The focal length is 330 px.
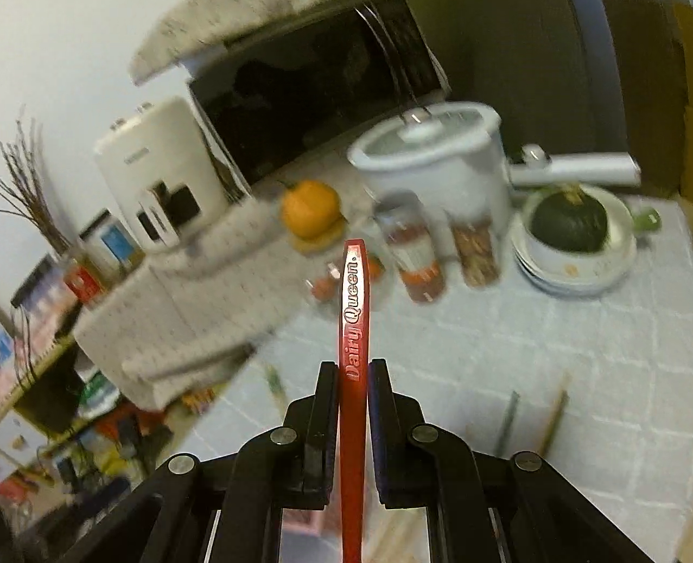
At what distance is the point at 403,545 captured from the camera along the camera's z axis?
23.0 cm

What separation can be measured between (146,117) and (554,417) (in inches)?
30.21

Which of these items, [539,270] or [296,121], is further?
[296,121]

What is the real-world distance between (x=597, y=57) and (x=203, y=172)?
2.569ft

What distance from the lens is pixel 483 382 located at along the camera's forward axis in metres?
0.326

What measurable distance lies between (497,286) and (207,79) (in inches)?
21.82

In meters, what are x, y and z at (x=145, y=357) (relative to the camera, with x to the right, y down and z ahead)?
(-0.480, 0.179, 0.678)

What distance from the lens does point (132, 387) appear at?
0.677 m

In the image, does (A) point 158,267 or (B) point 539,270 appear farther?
(A) point 158,267

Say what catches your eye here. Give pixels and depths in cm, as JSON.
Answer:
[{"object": "green squash", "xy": [570, 219], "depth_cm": 30.3}, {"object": "red plastic spoon", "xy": [354, 317], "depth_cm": 10.5}, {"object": "dark utensil", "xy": [508, 420], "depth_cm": 28.2}, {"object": "white lidded pot", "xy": [434, 159], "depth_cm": 37.5}, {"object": "orange fruit", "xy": [311, 208], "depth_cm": 41.2}, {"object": "wooden stick", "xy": [554, 420], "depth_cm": 25.6}]

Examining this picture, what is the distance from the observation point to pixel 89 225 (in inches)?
22.33

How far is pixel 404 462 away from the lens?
71mm

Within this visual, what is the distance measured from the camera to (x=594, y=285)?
30.4 centimetres

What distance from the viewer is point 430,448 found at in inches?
2.83

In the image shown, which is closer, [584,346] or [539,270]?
[584,346]

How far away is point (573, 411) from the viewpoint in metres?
0.252

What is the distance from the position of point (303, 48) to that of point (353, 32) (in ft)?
0.324

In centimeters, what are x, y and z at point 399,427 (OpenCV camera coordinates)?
(1.4, 3.9, 8.3)
